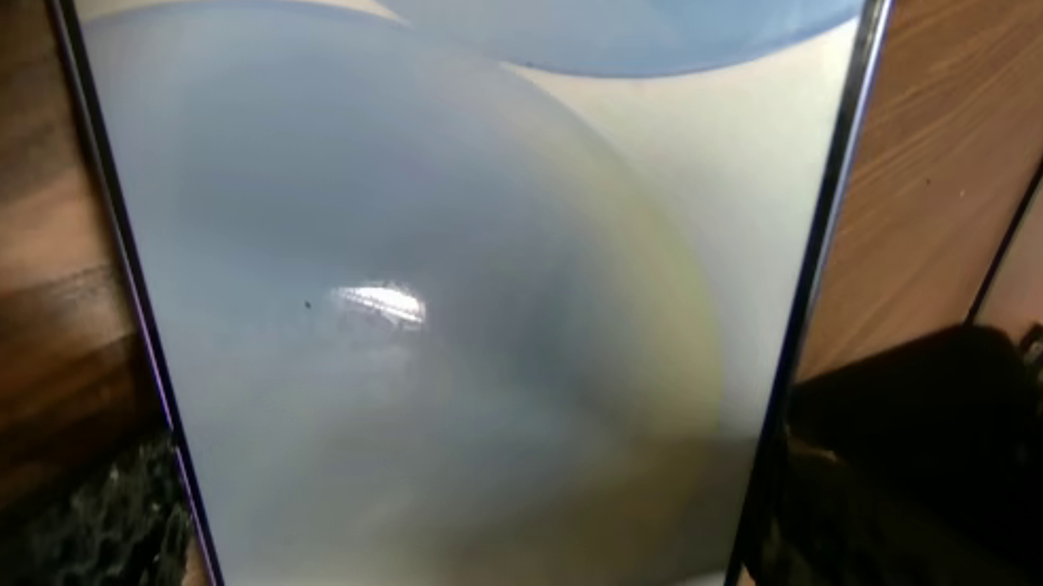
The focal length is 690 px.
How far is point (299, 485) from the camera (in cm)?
8.5
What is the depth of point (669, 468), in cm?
8.4
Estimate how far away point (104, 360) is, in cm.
8.6
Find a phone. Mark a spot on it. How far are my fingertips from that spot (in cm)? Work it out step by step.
Where the fingertips would meet: at (476, 450), depth ≈ 9.5 cm
Phone: at (470, 53), depth ≈ 6.3 cm
Ahead = object depth − fingertip depth = 6.3 − 9.5 = -3.2 cm
Right of the fingertips ≈ 0.0 cm
Down from the fingertips ≈ -4.8 cm
Straight-line distance = √(ahead² + right² + down²) = √((-3.2)² + 0.0² + (-4.8)²) = 5.8 cm
